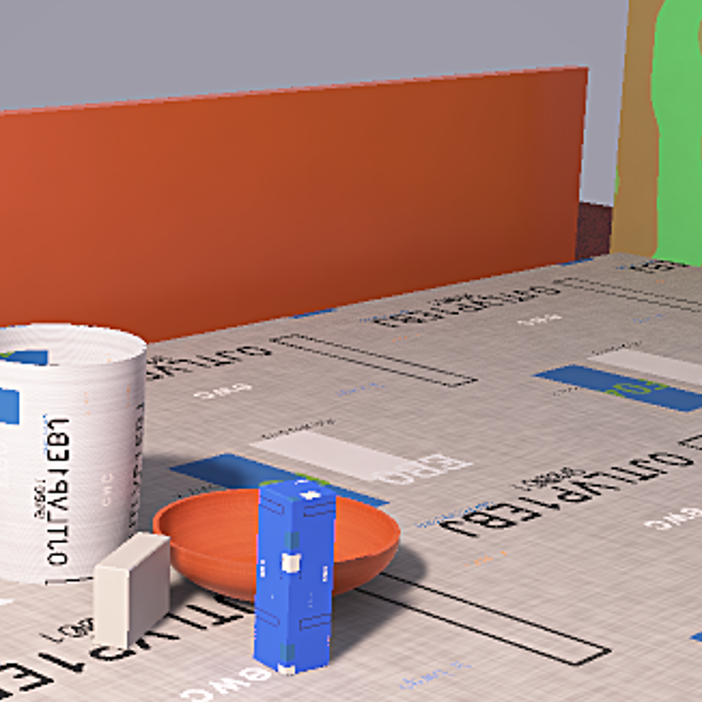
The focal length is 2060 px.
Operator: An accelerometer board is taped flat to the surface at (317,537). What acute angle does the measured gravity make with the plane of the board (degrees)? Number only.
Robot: 0
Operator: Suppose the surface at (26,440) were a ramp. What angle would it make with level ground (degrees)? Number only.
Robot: 89
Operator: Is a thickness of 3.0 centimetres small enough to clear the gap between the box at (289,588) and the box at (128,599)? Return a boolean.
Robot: true
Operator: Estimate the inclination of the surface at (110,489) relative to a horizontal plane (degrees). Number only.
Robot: 87
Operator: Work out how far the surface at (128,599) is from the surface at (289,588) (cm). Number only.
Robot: 8.3
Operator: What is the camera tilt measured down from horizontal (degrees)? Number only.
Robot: 13
